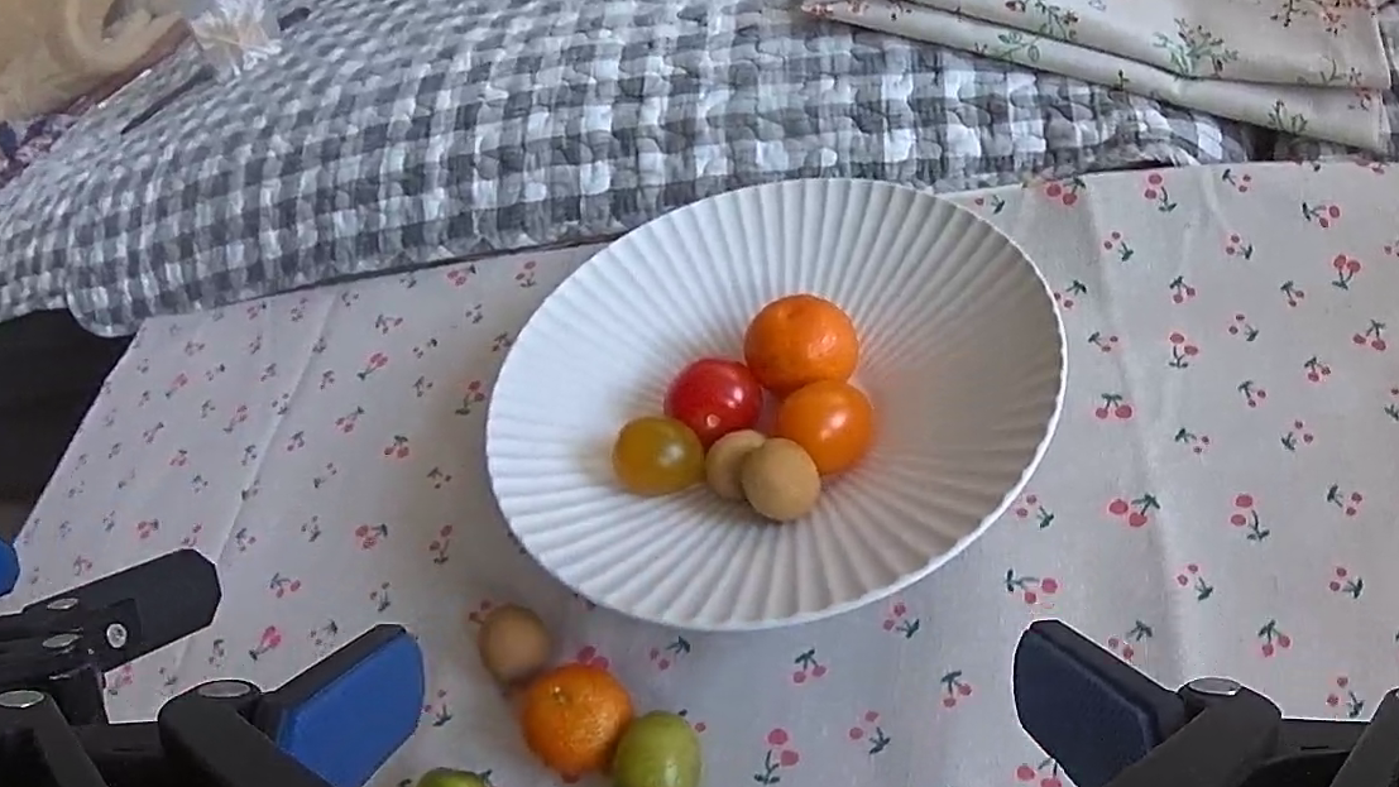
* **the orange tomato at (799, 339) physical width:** 4cm
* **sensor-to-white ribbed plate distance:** 35cm
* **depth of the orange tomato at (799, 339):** 35cm
